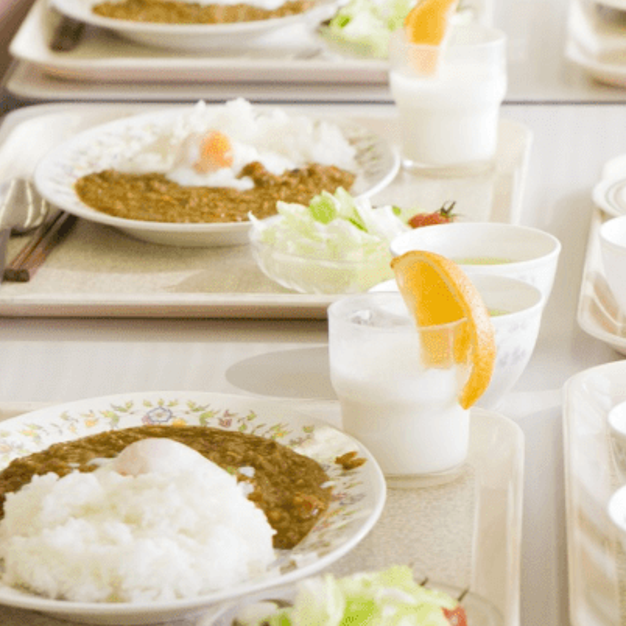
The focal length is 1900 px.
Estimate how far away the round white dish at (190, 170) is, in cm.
170.1
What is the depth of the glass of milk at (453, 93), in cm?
173.7
